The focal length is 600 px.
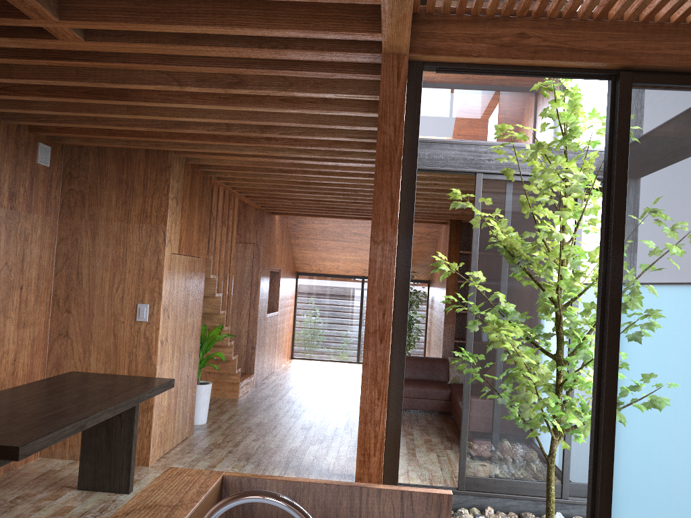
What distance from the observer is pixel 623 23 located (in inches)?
87.1

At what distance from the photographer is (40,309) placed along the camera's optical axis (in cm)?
428

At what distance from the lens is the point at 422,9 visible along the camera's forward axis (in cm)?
228

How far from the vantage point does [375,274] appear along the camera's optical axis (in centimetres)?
223

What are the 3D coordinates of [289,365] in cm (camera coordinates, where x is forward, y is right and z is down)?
(989, -108, 170)

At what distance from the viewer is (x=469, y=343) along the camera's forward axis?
14.0 feet

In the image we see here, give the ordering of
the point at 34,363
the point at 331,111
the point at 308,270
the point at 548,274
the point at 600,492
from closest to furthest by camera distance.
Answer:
the point at 600,492, the point at 331,111, the point at 548,274, the point at 34,363, the point at 308,270

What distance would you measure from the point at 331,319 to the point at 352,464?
6022mm

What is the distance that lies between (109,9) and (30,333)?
2.84 meters

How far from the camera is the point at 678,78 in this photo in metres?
2.22

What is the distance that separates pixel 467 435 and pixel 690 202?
2.55 m

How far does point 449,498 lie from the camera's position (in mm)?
1427

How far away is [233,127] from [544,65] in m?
2.02

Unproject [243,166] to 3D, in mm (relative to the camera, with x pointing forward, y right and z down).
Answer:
(4755, -891, -765)

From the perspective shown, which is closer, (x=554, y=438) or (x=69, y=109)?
(x=554, y=438)

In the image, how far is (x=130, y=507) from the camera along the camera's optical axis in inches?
48.2

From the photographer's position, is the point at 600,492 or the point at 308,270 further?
the point at 308,270

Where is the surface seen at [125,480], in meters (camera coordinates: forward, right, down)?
(3.78, -1.45, 1.38)

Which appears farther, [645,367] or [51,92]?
[51,92]

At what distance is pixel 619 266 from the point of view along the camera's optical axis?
2.20 metres

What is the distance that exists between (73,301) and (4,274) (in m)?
0.62

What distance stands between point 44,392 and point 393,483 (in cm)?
211

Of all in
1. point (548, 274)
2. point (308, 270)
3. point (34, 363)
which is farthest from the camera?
point (308, 270)
